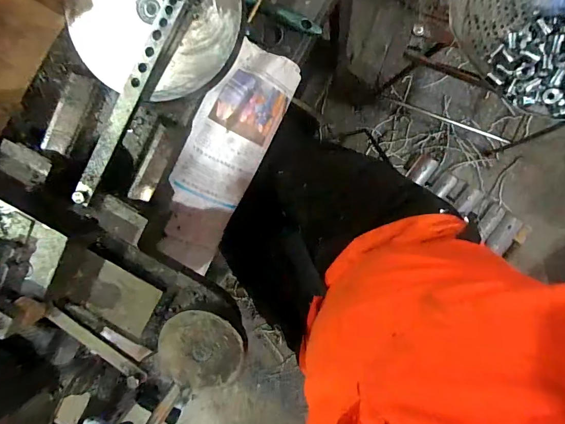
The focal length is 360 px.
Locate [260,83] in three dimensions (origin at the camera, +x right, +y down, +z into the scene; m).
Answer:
(-0.029, -0.178, 0.495)

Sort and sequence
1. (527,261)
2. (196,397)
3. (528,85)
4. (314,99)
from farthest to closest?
(196,397)
(527,261)
(314,99)
(528,85)

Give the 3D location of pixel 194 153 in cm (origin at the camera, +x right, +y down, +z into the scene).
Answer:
(-12.4, -8.4, 51.6)

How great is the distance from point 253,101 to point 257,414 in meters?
1.32

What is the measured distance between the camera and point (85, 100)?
44.8cm

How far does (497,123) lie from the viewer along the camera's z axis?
1.12 m

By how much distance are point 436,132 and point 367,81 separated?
29.3 cm

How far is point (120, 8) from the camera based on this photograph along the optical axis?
1.307 feet

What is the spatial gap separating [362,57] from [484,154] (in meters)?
0.52

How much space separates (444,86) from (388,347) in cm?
107.9

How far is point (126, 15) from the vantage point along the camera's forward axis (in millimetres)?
397

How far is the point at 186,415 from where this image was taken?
1.47m

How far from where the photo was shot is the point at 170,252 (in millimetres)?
559

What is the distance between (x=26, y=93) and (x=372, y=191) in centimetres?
56.8

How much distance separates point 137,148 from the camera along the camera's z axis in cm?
46.1

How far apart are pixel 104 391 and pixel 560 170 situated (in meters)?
1.41

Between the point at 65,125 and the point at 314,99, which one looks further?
the point at 314,99

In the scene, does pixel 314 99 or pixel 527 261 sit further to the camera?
pixel 527 261

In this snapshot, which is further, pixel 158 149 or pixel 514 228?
pixel 514 228

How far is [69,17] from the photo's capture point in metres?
0.41

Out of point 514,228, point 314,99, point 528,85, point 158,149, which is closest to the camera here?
point 158,149

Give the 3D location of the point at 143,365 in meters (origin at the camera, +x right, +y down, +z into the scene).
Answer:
(-0.164, 0.182, 0.430)

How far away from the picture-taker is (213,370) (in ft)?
1.36
